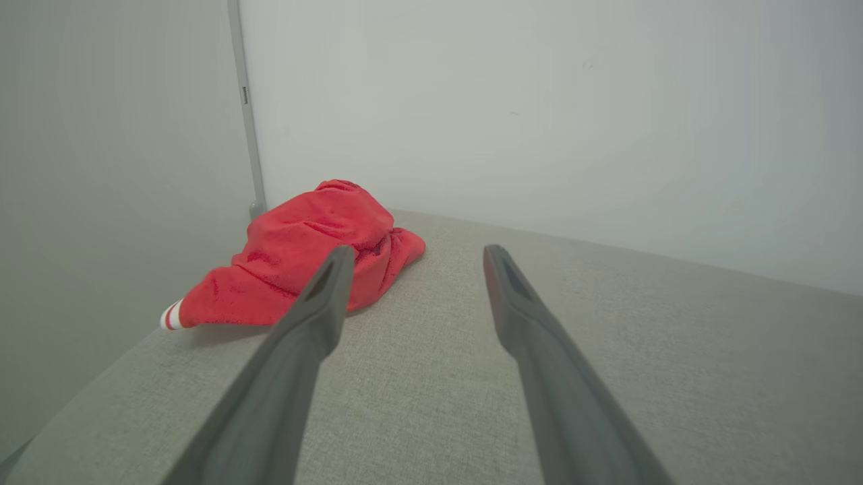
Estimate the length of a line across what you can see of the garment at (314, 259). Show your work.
Actual span ~ 21.2 cm
Endpoints: (186, 327), (393, 219)
Apparent span = sqrt((393 - 186)**2 + (327 - 219)**2) = 233 px
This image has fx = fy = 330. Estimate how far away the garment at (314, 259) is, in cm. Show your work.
Distance from the camera = focal length * actual span / apparent span = 330 * 21.2 / 233 = 30.0 cm
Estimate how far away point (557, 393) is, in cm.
6.1
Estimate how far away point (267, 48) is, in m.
0.72
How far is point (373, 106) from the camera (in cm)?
70.1
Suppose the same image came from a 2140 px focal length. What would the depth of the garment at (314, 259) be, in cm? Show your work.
Distance from the camera = focal length * actual span / apparent span = 2140 * 21.2 / 233 = 194.7 cm
